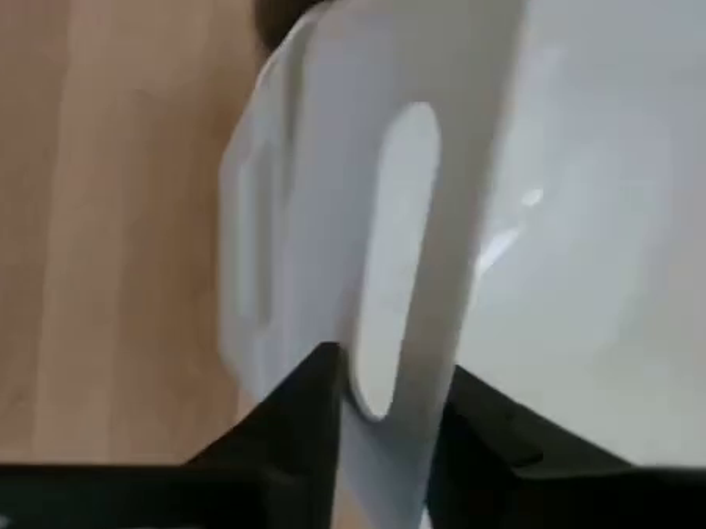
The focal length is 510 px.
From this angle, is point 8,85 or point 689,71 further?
point 8,85

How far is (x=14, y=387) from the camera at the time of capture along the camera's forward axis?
0.311m

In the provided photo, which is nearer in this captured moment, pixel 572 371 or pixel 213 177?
pixel 572 371

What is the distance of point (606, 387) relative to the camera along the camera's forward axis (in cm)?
21.8

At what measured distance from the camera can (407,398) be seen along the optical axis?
0.310ft

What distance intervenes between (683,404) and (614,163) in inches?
4.39

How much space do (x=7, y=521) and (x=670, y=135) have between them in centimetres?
24.4

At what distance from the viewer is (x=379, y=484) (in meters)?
0.099

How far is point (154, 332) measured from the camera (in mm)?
354

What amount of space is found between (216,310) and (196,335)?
0.078ft

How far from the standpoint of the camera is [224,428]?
377 mm

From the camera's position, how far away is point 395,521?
0.305 ft

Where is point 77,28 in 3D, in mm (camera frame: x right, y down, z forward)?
(-189, -161, 335)

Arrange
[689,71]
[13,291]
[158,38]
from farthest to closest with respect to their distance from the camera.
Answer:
[158,38] → [13,291] → [689,71]

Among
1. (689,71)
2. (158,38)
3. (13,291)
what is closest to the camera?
(689,71)

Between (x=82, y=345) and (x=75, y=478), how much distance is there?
0.343 metres

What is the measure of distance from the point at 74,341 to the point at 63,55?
0.636 ft

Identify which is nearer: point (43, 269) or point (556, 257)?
point (556, 257)

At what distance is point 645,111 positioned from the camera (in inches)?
8.05

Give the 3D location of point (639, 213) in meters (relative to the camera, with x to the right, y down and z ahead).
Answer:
(0.117, -0.021, 0.215)

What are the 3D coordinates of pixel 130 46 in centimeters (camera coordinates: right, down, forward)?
(-15.8, -15.5, 35.1)

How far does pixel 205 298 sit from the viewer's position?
14.66 inches

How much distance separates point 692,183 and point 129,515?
247mm
